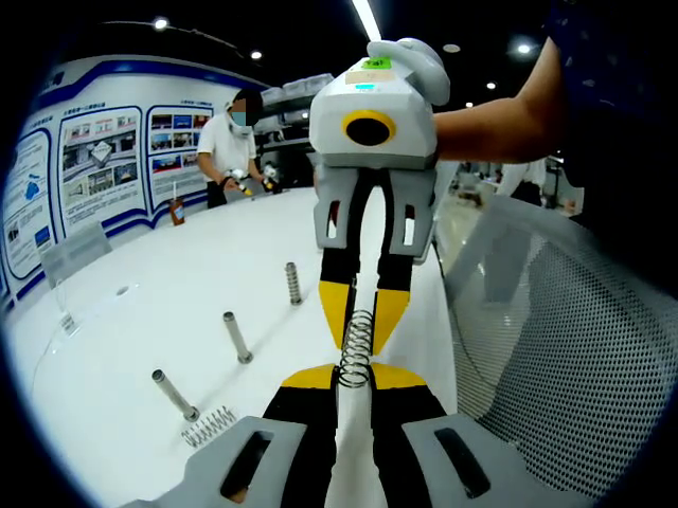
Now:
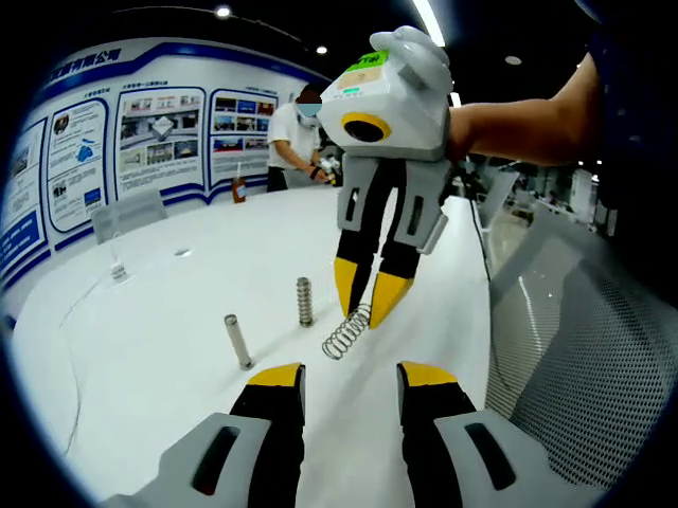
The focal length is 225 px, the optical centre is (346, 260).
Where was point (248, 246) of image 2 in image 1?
[187, 272]
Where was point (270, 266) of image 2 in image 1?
[210, 293]
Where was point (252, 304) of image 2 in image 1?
[195, 341]
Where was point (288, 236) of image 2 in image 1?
[227, 255]
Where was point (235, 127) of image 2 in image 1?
[172, 144]
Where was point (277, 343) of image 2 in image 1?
[224, 384]
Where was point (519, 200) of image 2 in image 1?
[464, 183]
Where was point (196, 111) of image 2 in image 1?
[133, 132]
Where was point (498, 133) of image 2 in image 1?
moved
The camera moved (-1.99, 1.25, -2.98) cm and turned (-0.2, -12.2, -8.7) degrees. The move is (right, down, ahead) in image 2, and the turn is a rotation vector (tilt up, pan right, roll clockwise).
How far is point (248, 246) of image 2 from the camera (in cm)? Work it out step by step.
In image 1: (187, 272)
Lens distortion: too large to triangulate
Estimated depth ≈ 46.5 cm
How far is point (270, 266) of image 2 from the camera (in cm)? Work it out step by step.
In image 1: (210, 293)
Lens distortion: too large to triangulate
Estimated depth ≈ 37.7 cm
